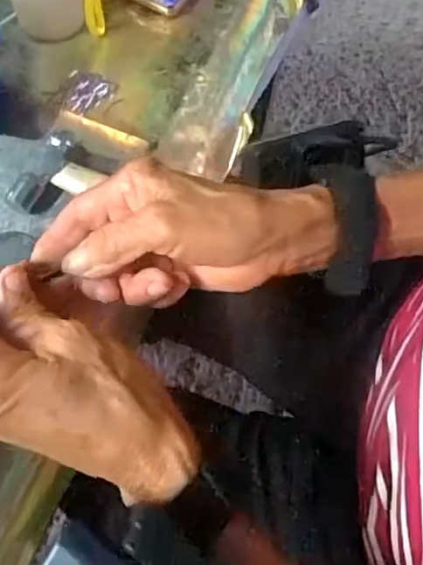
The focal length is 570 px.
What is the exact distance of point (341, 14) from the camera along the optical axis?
120.6 cm

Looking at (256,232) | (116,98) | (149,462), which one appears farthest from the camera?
(116,98)

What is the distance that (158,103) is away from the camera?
46.2cm

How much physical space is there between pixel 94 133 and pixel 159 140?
0.053 metres

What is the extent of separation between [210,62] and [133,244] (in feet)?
0.904

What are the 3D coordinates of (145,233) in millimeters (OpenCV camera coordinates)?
(-30, -24, 260)

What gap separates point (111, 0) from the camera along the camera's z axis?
50.1cm

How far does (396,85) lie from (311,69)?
0.576 ft

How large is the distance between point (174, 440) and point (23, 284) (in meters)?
0.094

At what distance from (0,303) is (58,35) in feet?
1.051

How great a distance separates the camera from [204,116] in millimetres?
468

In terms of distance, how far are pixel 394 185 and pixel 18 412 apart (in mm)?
206

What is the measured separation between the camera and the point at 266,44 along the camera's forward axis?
51.0 centimetres

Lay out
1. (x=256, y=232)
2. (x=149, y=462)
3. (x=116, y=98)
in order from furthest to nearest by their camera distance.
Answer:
(x=116, y=98) > (x=256, y=232) > (x=149, y=462)

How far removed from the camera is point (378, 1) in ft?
3.989

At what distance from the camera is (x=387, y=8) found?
120.6cm

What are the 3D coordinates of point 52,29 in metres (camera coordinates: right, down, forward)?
(-0.141, -0.224, 0.469)

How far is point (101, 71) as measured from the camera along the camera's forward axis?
18.59 inches

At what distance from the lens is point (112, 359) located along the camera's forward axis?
240 millimetres

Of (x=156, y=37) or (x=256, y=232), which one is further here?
(x=156, y=37)

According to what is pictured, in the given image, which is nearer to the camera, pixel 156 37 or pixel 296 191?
pixel 296 191

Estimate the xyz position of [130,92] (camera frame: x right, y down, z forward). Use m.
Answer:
(-0.070, -0.164, 0.467)

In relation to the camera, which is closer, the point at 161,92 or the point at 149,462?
the point at 149,462
